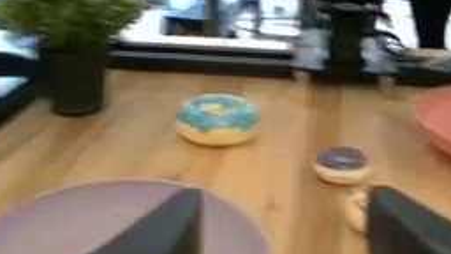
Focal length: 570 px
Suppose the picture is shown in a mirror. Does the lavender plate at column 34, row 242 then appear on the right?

Yes

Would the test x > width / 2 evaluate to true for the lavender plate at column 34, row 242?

No

